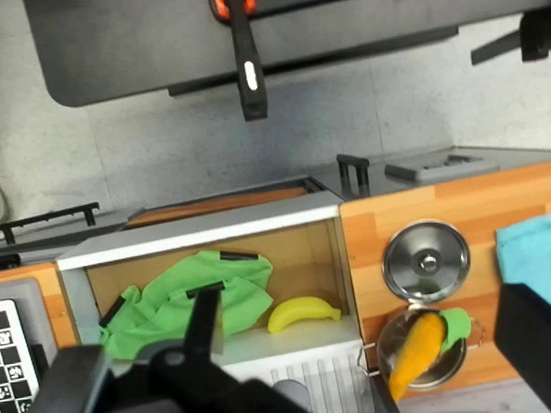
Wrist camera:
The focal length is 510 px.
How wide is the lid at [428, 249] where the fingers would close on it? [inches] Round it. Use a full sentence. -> A grasp on the lid at [428, 249] requires a jaw opening of about 4 inches.
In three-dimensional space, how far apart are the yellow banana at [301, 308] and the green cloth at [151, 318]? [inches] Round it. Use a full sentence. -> A string stretched from the yellow banana at [301, 308] to the green cloth at [151, 318] would measure 8 inches.
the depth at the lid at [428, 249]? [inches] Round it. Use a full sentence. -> The camera sees the lid at [428, 249] at a depth of 22 inches.
